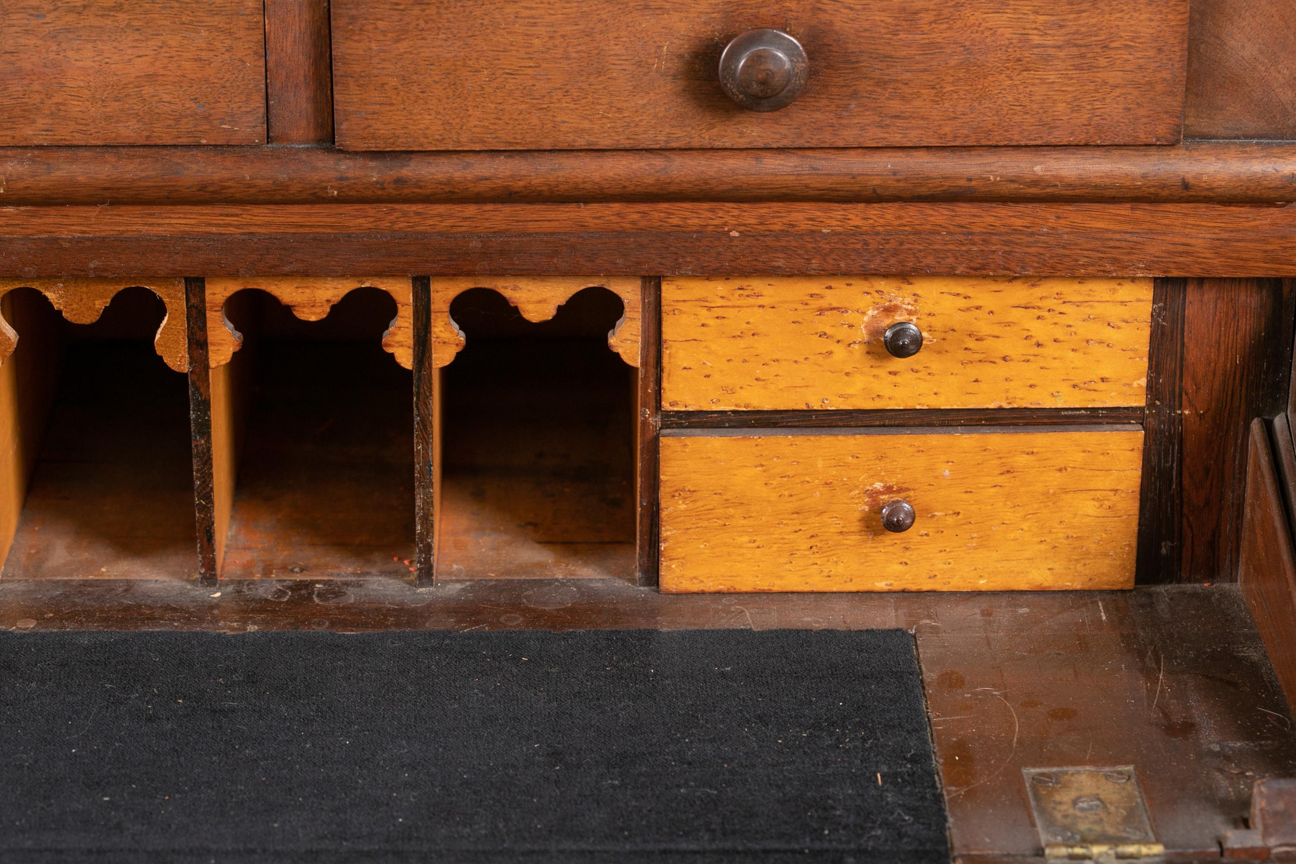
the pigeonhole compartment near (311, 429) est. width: 10.7 cm
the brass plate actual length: 5.6 cm
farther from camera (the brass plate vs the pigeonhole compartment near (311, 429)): The pigeonhole compartment
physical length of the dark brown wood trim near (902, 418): 23.0 cm
